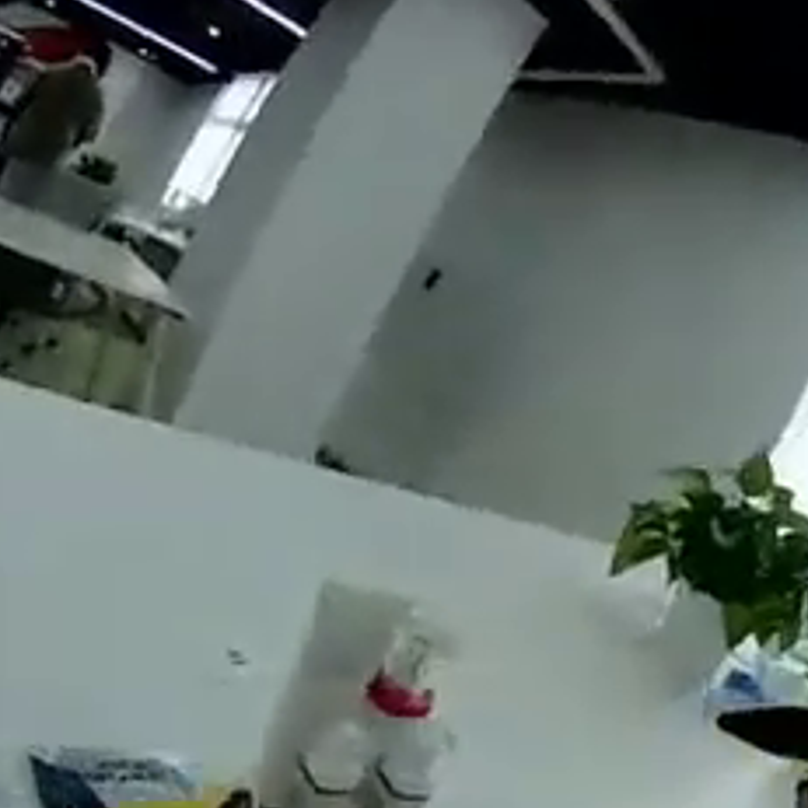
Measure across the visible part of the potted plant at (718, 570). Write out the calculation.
Physical span ≈ 26.8 cm
Edge pixels: (672, 605), (798, 511)
Span in pixels = √((798 - 672)² + (605 - 511)²) = 157 px
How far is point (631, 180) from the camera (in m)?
3.29
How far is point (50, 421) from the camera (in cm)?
80.8
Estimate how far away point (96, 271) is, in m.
2.08
